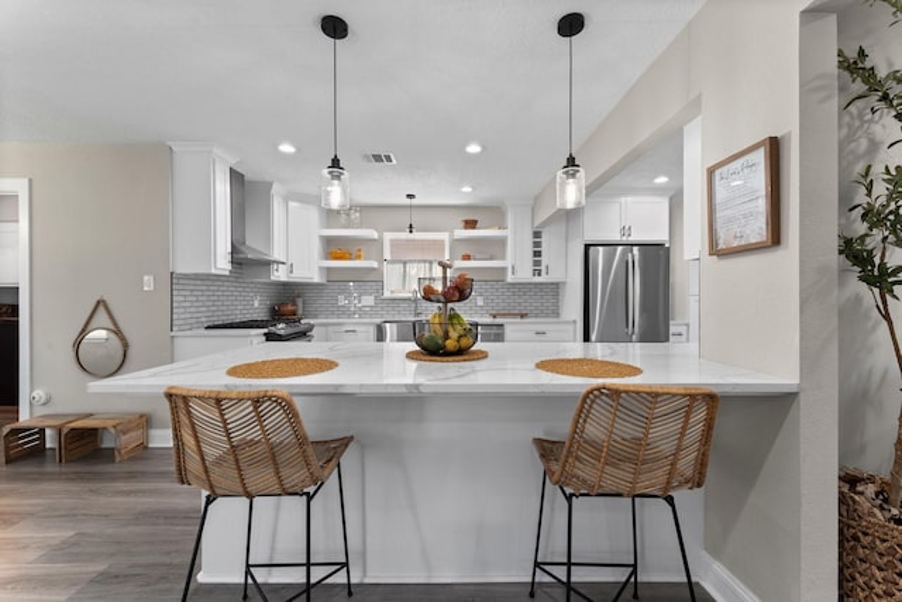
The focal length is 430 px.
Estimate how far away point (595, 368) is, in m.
1.61
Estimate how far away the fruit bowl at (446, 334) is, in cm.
184.7
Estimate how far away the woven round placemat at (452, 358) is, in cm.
185.4
